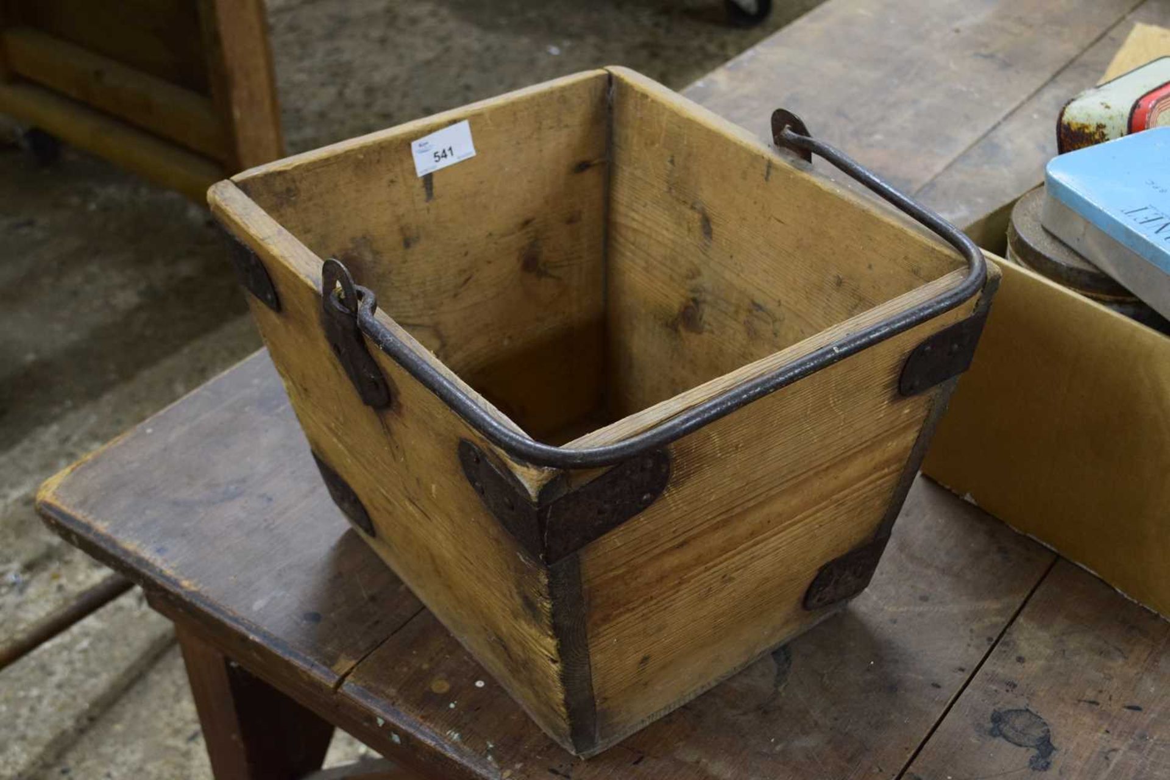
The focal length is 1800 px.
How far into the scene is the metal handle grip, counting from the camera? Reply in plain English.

I'd estimate 978mm.

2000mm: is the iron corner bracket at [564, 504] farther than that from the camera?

No

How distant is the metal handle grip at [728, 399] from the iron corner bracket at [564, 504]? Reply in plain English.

Around 107mm, point to point.

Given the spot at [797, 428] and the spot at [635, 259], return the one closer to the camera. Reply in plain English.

I'd say the spot at [797, 428].

